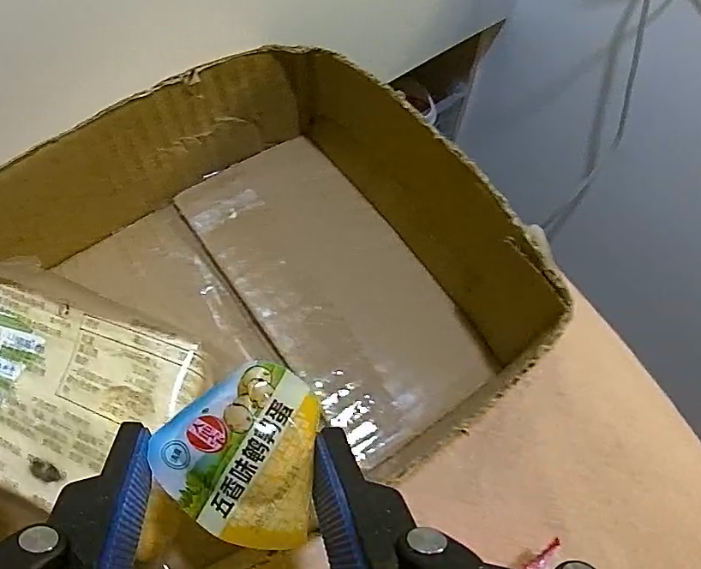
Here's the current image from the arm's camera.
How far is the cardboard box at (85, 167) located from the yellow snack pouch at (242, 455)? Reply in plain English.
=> Estimated: 0.157 m.
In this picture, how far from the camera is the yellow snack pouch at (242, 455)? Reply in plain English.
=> Looks like 0.105 m.
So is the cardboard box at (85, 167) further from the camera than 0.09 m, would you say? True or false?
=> True
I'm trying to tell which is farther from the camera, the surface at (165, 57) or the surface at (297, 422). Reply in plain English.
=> The surface at (165, 57) is further away.
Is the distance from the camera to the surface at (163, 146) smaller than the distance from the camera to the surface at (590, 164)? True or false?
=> True
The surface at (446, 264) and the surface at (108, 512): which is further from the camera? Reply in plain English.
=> The surface at (446, 264) is more distant.
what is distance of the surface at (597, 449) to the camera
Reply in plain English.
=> I'd estimate 0.208 m.
